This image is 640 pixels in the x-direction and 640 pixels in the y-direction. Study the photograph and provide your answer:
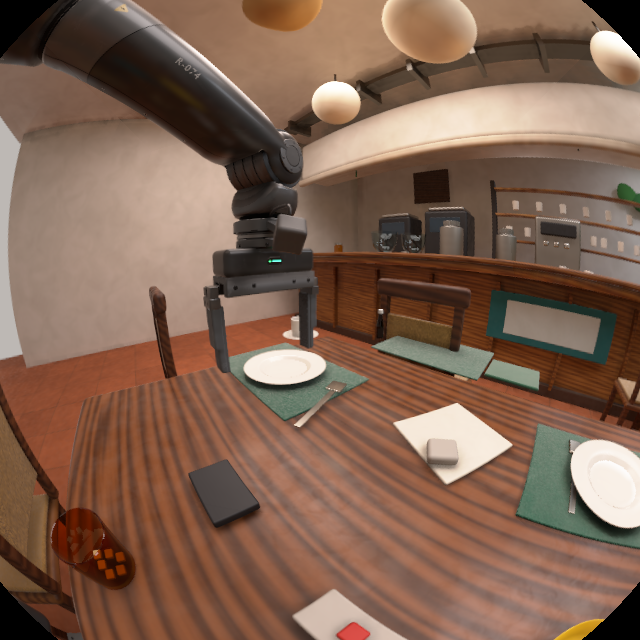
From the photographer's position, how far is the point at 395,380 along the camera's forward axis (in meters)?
0.706

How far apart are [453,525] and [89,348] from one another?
4.321m

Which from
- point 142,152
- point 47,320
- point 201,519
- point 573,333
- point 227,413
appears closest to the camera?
point 201,519

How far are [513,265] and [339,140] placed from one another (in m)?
3.154

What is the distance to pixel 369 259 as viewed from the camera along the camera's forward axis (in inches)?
108.13

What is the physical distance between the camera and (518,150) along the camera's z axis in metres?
1.725

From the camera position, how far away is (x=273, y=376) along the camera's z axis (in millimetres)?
719

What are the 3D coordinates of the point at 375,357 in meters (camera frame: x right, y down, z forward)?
(0.201, 0.136, 0.881)

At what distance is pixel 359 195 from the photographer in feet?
18.273

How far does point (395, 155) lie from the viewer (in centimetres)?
254.2

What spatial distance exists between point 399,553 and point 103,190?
14.472 feet

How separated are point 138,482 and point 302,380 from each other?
1.588 feet

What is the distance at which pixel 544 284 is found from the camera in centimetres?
155.4

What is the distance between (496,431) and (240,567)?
1.816 ft

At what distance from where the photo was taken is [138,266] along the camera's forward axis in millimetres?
2947

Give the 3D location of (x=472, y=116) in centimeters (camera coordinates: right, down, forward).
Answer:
(168.0, -224.2, 171.9)

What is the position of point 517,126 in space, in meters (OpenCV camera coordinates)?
(2.010, -1.969, 1.399)

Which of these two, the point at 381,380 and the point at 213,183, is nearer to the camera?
the point at 381,380

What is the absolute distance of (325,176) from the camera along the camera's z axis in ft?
11.517

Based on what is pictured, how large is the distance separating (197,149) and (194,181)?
13.504 ft

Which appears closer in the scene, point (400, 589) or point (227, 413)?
point (400, 589)

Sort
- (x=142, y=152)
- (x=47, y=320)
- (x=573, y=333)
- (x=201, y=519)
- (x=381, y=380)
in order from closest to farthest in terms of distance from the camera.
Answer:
(x=201, y=519)
(x=381, y=380)
(x=573, y=333)
(x=47, y=320)
(x=142, y=152)

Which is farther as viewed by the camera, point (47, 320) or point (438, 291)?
point (47, 320)
